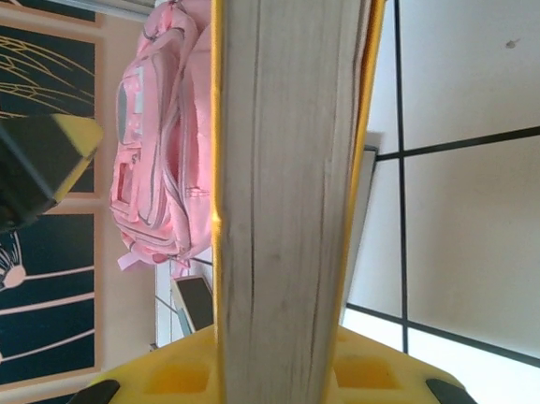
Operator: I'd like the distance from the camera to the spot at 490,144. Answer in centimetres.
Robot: about 17.8 centimetres
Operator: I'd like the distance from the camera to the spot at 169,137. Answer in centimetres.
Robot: about 37.9 centimetres
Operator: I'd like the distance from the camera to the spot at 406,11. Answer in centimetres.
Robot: about 21.9 centimetres
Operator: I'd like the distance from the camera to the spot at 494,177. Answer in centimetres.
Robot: about 17.6 centimetres
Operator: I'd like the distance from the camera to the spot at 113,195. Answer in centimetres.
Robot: about 64.1 centimetres
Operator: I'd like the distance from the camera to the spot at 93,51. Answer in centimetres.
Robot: about 74.2 centimetres
